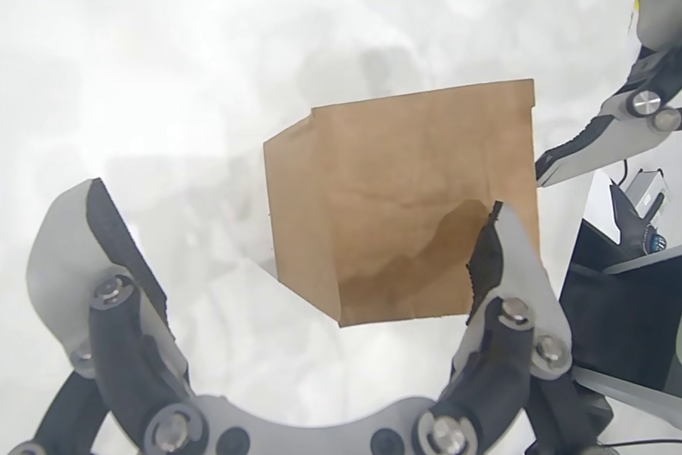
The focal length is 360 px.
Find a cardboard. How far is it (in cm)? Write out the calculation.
Position in the image: (384, 192)
Edge pixels: (396, 96), (419, 317)
Size in pixels = √((419 − 396)² + (317 − 96)²) = 222 px
Real size ≈ 7.9 cm
Depth = focal length × real size / size in pixels = 360 × 7.9 / 222 = 12.8 cm
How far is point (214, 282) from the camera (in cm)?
19.0
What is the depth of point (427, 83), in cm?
24.7
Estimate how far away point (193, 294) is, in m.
0.186
